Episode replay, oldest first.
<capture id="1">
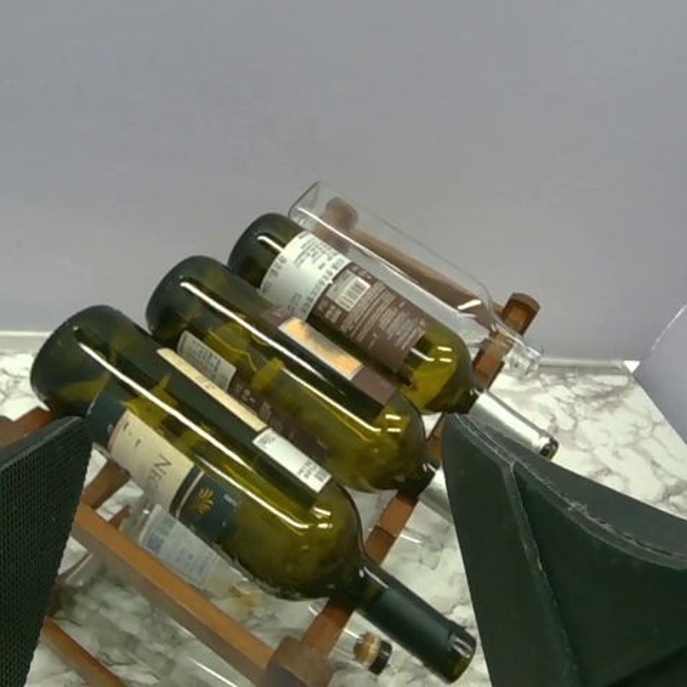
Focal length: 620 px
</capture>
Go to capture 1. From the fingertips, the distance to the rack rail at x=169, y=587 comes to 21 cm.
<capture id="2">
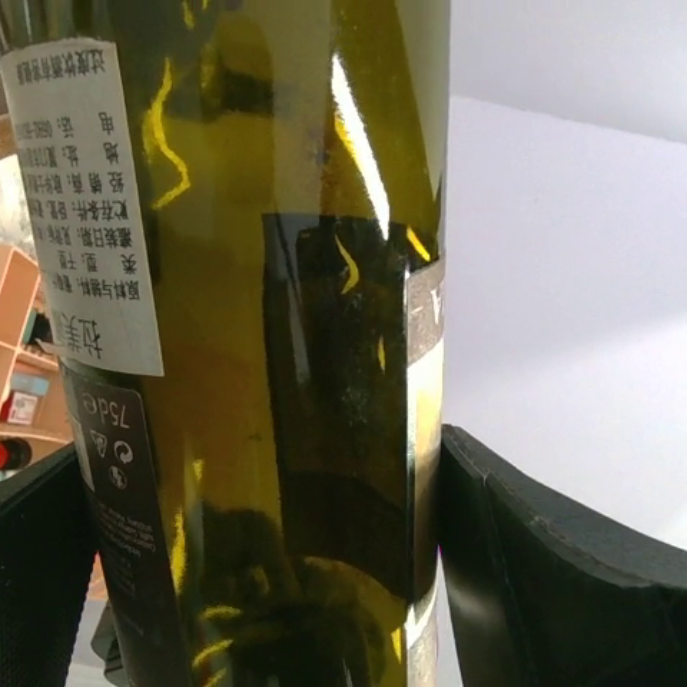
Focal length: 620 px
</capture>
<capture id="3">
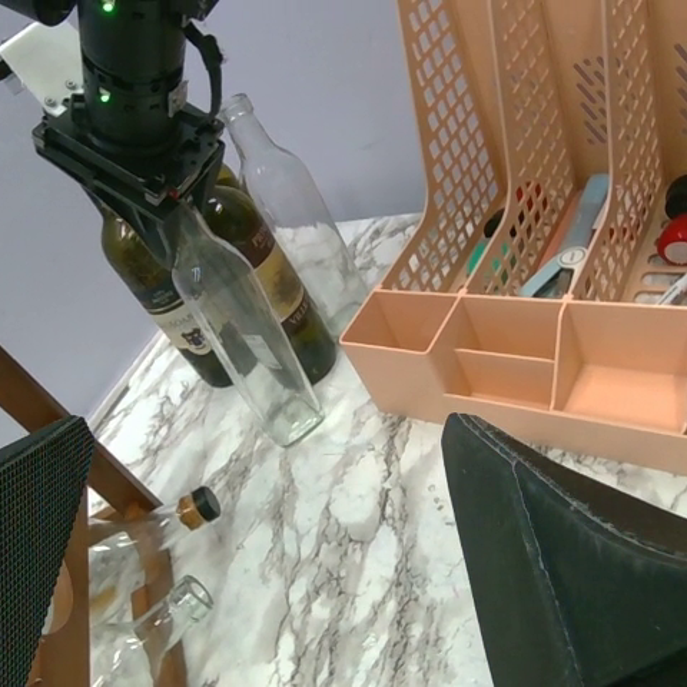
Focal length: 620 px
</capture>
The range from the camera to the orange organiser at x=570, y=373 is 44 cm.
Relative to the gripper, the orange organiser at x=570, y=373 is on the right.
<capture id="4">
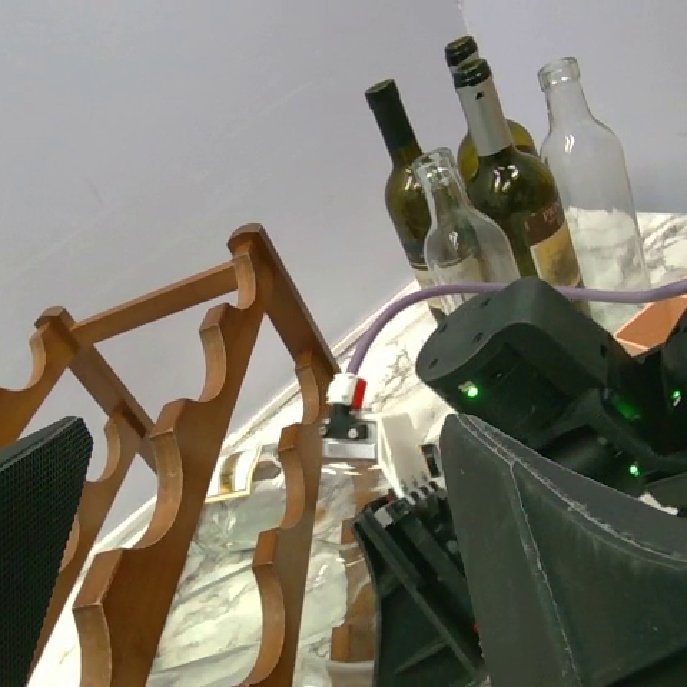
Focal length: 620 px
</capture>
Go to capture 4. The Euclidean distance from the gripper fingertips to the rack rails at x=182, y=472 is 16 cm.
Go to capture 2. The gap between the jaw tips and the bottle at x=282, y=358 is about 7 cm.
